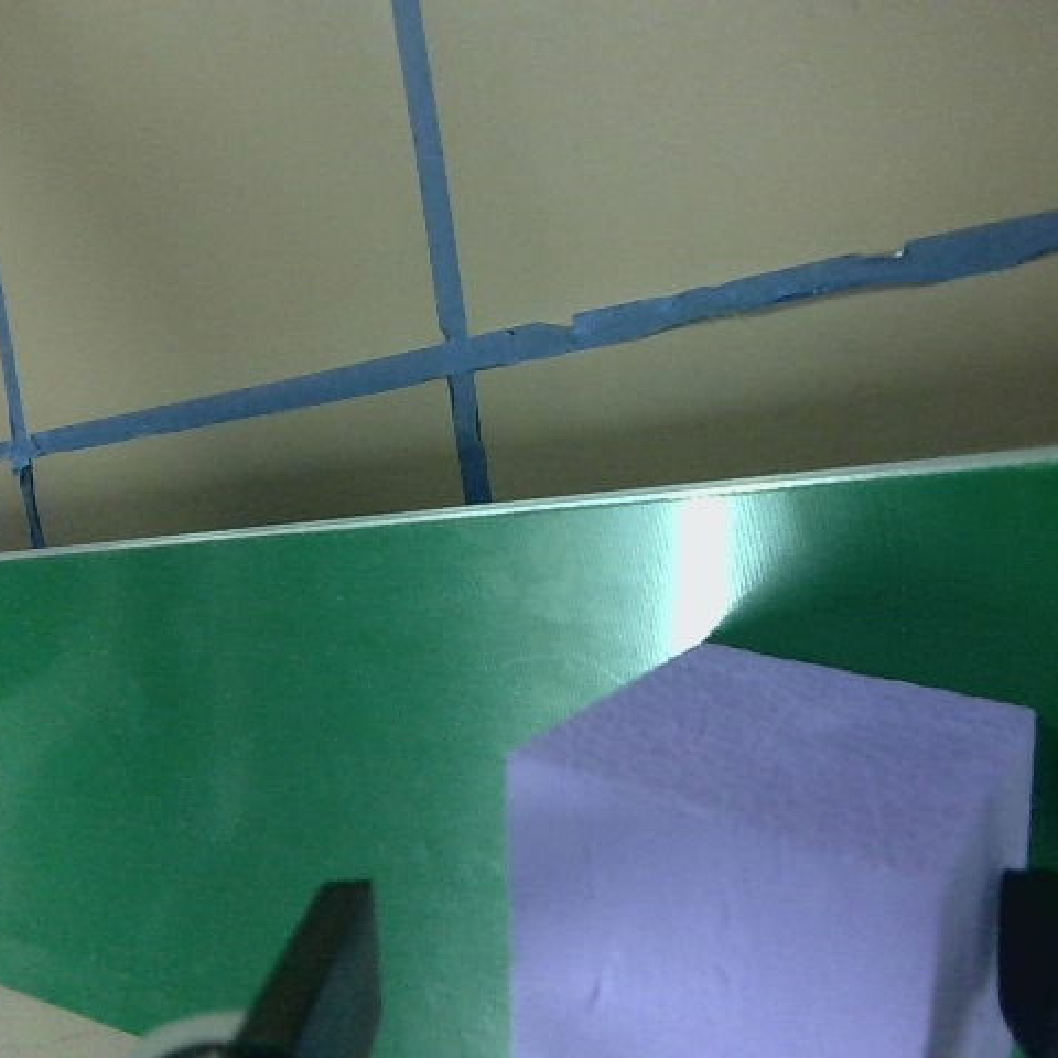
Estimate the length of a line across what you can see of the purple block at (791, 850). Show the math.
Actual span ≈ 7.8 cm
Opposite edges: (508, 850), (1028, 850)
Span in the image = 1028 - 508 = 520 px
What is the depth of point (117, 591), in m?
0.284
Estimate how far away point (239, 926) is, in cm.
27.7
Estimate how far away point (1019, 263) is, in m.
0.212
